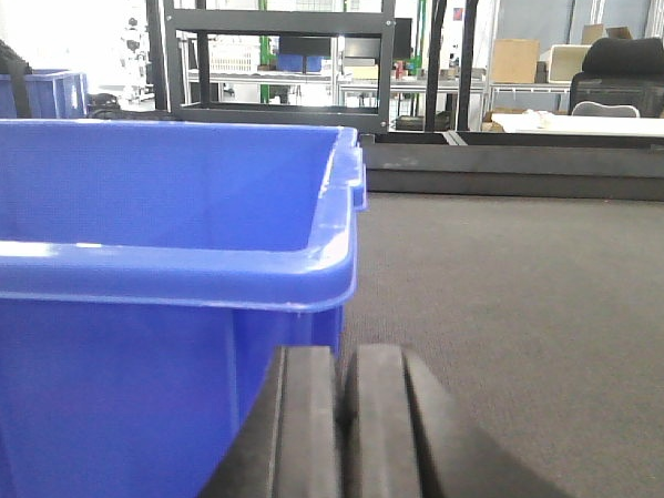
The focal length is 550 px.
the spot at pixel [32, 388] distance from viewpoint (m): 0.198
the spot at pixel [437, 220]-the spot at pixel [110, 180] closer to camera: spot at pixel [110, 180]
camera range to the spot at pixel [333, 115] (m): 1.711
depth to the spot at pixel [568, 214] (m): 0.860
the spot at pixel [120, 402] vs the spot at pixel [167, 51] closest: spot at pixel [120, 402]
